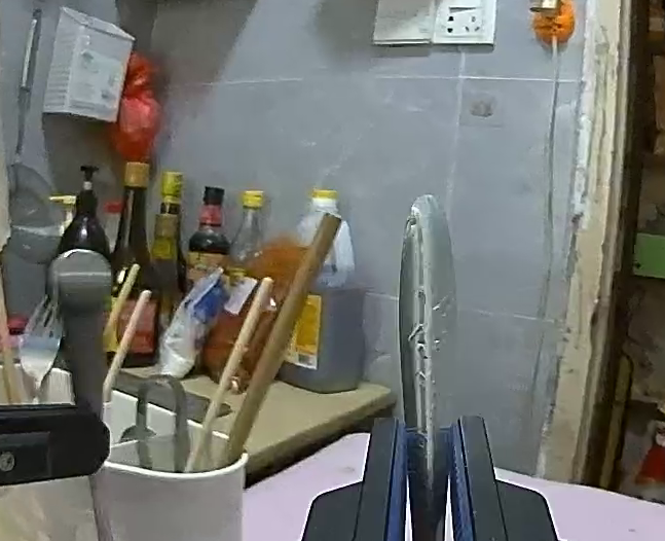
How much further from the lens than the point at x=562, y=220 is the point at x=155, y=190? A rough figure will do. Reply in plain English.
The point at x=155, y=190 sits 315 mm further back.

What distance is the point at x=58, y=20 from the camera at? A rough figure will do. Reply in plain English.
About 886 mm.

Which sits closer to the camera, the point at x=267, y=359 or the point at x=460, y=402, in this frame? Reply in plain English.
the point at x=267, y=359

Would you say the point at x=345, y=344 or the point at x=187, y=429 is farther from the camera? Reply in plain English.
The point at x=345, y=344 is further away.

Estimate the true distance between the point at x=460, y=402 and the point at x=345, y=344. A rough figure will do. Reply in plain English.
Looks like 169 mm.

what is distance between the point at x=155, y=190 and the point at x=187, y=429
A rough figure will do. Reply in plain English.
That's roughly 838 mm.

